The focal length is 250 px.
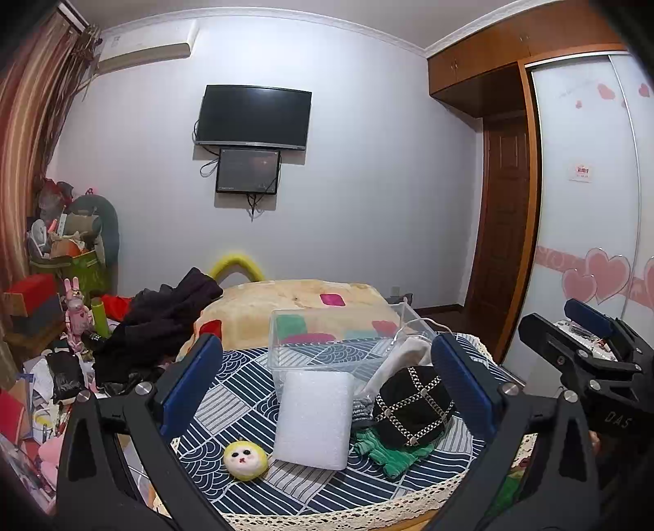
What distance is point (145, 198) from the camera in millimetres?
1300

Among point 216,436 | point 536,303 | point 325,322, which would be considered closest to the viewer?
point 216,436

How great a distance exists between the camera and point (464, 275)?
2260mm

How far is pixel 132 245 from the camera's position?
1.33 metres

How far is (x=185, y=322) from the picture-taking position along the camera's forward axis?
2.384ft

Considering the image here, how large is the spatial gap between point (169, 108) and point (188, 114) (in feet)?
0.55

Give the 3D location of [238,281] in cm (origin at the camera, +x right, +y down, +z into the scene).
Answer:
(-60.5, 12.1, 163.6)

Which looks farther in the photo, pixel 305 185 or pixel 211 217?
pixel 305 185

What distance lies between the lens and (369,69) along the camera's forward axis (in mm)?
1514

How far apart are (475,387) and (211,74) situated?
195.1 cm

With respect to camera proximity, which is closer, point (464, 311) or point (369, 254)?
point (369, 254)

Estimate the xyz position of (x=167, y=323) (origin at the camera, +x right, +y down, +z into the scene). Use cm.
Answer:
(-52.4, 19.6, 68.6)

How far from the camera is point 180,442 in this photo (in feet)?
0.69

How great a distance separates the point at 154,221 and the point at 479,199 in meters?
2.71

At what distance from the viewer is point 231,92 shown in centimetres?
124.6

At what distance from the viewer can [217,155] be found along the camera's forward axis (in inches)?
54.86

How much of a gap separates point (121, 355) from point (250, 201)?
1.22 m

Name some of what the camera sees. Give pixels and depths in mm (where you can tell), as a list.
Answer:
- white foam block (313, 419): 225 mm
- blue patterned cloth (241, 392): 319 mm
- pink bunny toy (76, 315)
- clear plastic box (339, 339)
- beige blanket (303, 302)
- cream cloth pouch (403, 360): 280 mm
